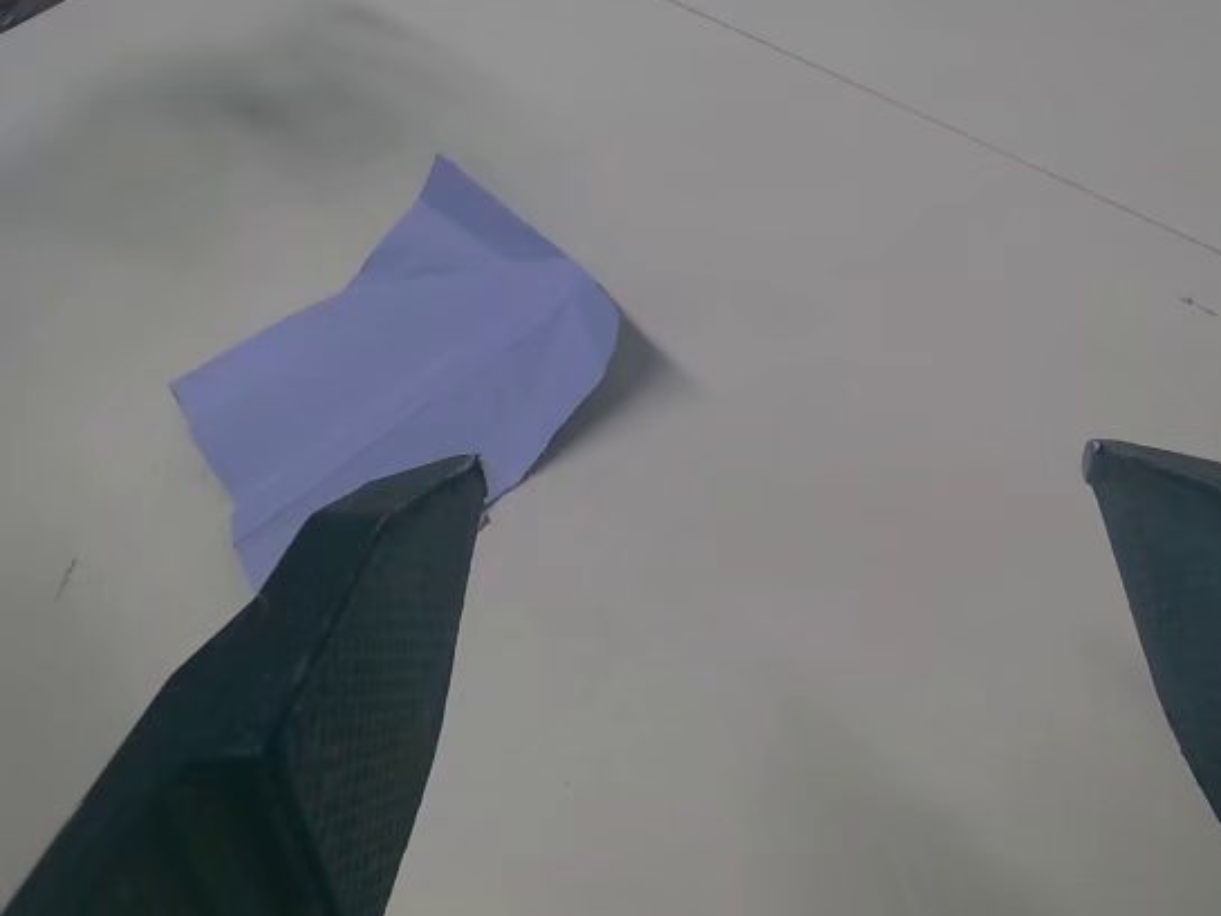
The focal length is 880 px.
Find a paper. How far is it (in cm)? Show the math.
Pixel: (471, 337)
Opposite edges: (233, 527), (559, 251)
Apparent span = √((559 - 233)² + (527 - 251)²) = 427 px
Real span ≈ 12.8 cm
Distance from the camera = focal length · real span / apparent span = 880 · 12.8 / 427 = 26.4 cm
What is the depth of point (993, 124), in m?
0.308
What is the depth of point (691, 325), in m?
0.271
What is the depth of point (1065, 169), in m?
0.289
